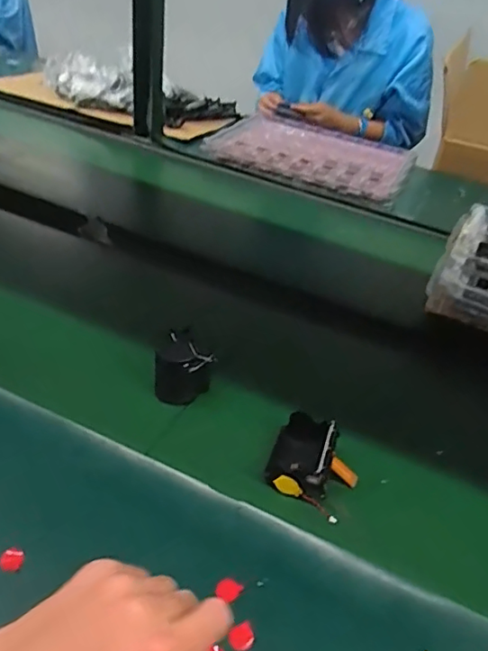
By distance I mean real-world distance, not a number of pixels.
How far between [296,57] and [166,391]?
1.128 meters

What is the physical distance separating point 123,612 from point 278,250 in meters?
0.833

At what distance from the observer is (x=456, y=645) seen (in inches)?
14.73

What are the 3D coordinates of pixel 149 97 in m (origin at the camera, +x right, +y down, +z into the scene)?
(-0.174, -0.418, 1.053)

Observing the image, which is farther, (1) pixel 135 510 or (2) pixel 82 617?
(1) pixel 135 510

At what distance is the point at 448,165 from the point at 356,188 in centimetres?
32.3

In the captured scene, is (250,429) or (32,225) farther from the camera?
(32,225)

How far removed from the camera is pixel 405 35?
124.9cm

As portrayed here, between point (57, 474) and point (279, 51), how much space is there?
4.184 feet

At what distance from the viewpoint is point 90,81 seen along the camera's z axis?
1.197m

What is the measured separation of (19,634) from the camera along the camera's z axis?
0.278 m

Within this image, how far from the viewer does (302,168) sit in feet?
3.409

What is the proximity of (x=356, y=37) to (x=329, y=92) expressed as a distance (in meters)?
0.138

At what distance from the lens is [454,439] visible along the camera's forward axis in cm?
80.1

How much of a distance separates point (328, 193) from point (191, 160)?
26.6cm

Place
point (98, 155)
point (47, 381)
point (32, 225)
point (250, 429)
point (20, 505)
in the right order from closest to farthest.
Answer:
point (20, 505) < point (250, 429) < point (47, 381) < point (32, 225) < point (98, 155)

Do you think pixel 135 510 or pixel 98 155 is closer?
pixel 135 510

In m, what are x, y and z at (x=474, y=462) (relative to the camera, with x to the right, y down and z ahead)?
(0.325, 0.193, 0.785)

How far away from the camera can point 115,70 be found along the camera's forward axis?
47.55 inches

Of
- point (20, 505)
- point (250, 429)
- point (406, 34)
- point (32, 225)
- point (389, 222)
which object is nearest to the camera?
point (20, 505)

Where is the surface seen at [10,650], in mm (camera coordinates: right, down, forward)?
(-113, 158, 271)

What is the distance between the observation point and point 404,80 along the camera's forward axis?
129.5 centimetres

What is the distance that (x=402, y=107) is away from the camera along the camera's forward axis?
1.331 m
